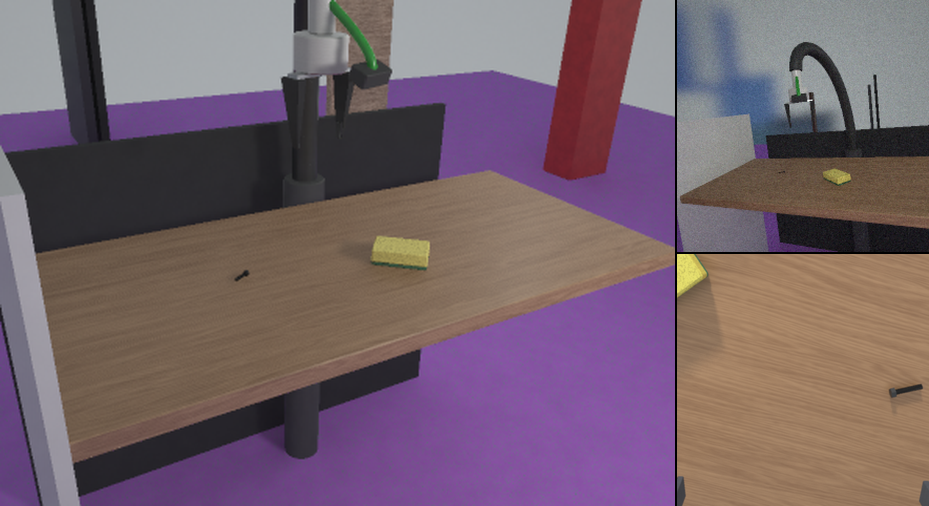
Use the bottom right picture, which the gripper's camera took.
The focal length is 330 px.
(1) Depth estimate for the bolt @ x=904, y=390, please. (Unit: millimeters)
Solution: 347 mm.
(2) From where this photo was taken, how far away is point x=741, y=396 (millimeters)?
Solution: 342 mm.
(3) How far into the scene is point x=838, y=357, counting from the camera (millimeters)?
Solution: 336 mm.
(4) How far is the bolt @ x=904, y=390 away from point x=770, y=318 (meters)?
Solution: 0.151 m.
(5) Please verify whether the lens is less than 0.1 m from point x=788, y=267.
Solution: No.
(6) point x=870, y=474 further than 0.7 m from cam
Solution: No.
